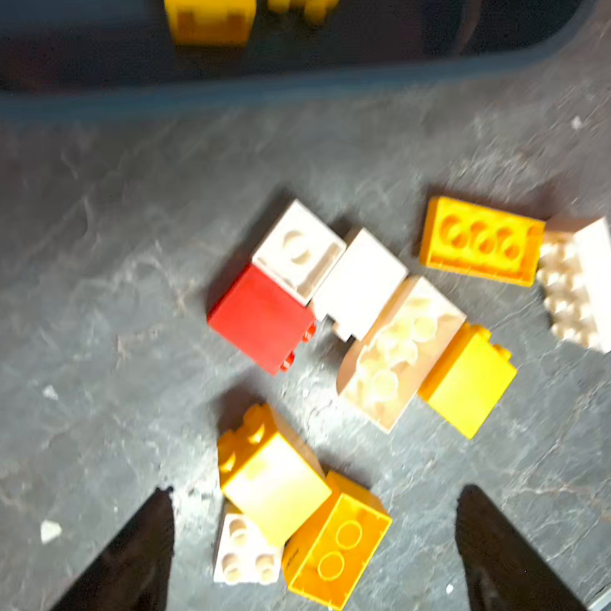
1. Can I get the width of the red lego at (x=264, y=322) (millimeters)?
From the image, the width of the red lego at (x=264, y=322) is estimated at 39 mm.
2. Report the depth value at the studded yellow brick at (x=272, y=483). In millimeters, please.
The studded yellow brick at (x=272, y=483) is at a depth of 179 mm.
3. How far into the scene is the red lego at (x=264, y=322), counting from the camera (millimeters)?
As far as I can tell, the red lego at (x=264, y=322) is 187 mm from the camera.
